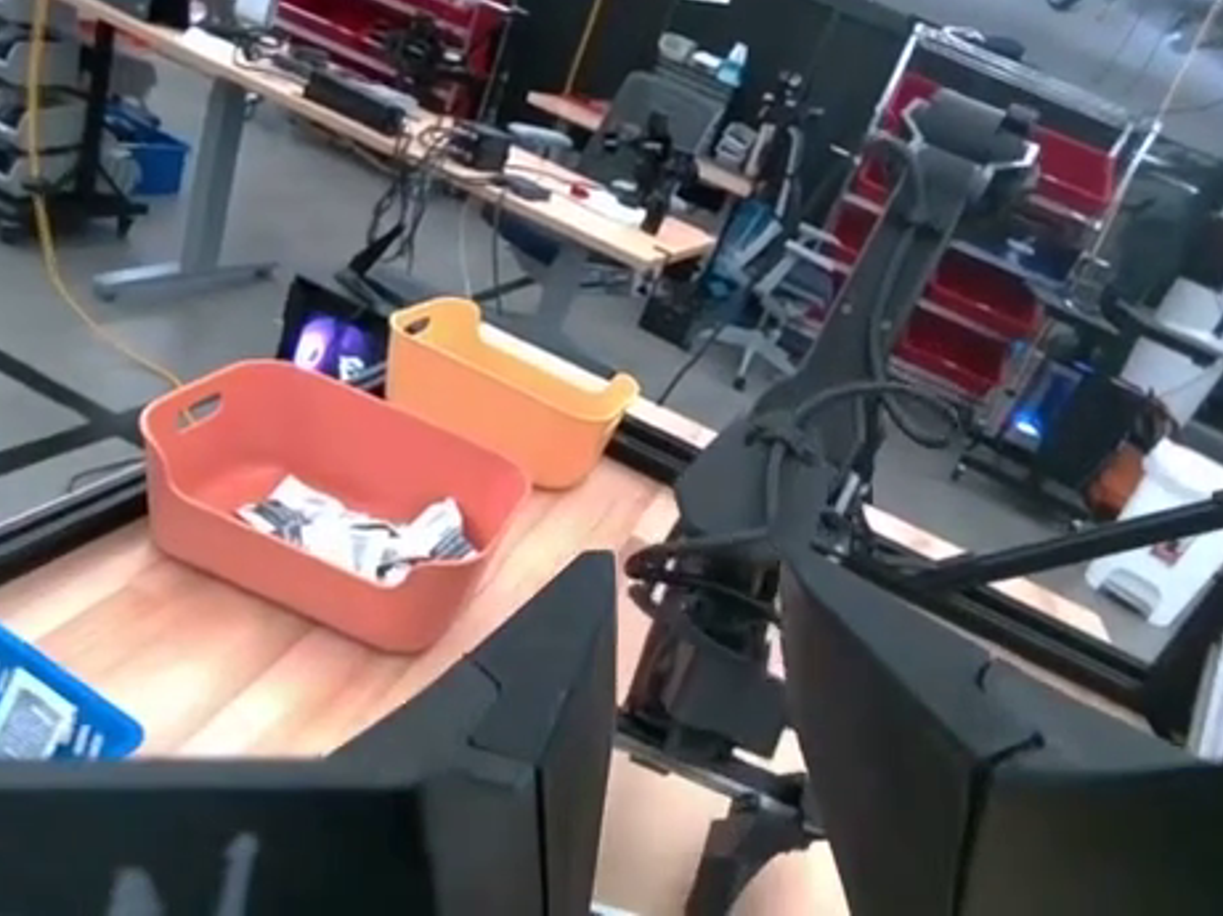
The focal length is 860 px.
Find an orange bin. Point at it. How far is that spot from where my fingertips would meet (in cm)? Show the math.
Where the fingertips would meet: pixel (704, 596), depth ≈ 11.0 cm
Orange bin: pixel (261, 423), depth ≈ 56.2 cm
Forward = object depth − fingertip depth = 56.2 − 11.0 = 45.2 cm
Right of the fingertips ≈ -24.9 cm
Down from the fingertips ≈ -3.4 cm
Distance = √(forward² + right² + down²) = √(45.2² + (-24.9)² + (-3.4)²) = 51.7 cm
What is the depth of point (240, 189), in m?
3.605
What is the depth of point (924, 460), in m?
3.990
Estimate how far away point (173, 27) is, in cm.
225.8
